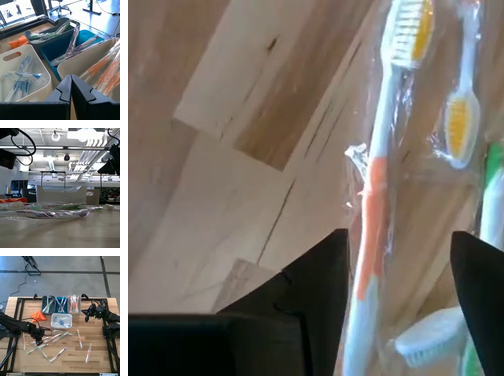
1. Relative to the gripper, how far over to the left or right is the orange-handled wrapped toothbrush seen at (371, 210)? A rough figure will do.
1cm left.
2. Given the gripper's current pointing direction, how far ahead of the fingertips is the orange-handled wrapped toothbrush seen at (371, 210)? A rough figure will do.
Approx. 3cm.
